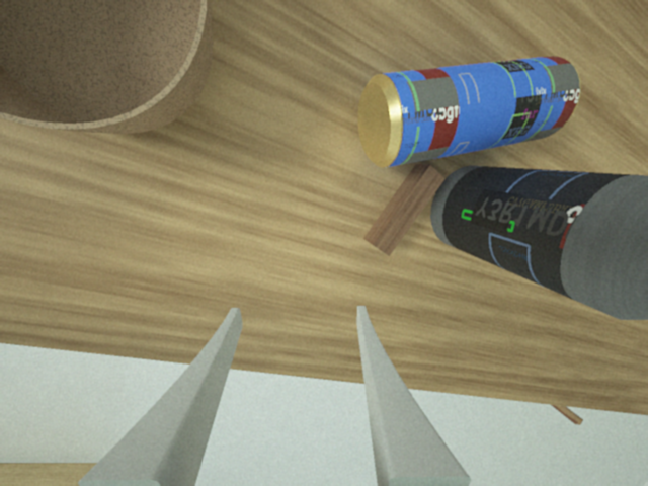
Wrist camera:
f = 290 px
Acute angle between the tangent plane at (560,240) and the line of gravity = 1°
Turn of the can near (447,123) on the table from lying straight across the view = 8°
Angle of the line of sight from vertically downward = 24°
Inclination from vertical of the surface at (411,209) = 90°
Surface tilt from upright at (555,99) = 87°
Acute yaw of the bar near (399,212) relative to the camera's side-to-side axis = 54°
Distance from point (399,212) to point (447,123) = 6.7 centimetres
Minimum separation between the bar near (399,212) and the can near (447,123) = 0.6 centimetres
